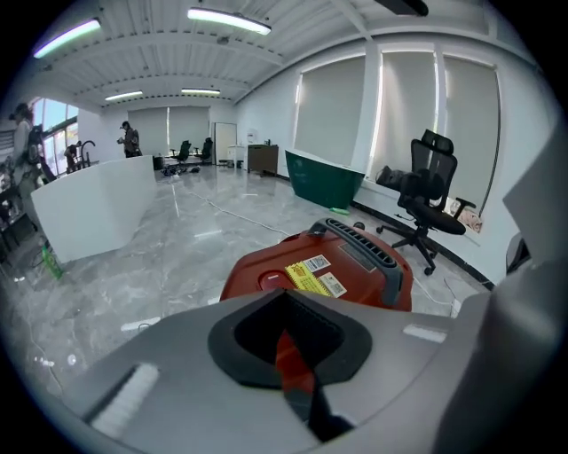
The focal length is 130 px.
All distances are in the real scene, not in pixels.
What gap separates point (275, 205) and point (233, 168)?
3.686 m

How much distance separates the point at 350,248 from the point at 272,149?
10.999 feet

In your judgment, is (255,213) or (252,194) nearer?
(255,213)

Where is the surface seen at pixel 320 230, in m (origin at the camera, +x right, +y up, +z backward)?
(0.058, -0.009, -0.198)

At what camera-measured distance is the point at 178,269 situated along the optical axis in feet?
1.897

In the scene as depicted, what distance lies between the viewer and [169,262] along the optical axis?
0.596 metres

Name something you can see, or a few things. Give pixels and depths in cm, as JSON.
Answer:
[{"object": "round red power switch", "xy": [269, 281], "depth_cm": 13.4}]

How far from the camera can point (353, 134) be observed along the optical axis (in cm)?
175.4

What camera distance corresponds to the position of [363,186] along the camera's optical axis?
168.2 centimetres

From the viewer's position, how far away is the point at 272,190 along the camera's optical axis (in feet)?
6.938

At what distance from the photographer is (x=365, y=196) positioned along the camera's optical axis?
1696mm

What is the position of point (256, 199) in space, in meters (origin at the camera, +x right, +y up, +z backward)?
(-0.321, 0.326, -1.645)

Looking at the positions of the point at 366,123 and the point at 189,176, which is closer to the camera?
the point at 366,123

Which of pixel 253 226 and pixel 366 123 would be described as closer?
pixel 253 226

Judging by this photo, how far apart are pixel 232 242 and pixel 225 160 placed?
496.6 cm

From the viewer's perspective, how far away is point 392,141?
52.99 inches

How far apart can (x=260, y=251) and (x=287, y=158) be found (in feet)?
6.415

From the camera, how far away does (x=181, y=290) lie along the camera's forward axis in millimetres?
482
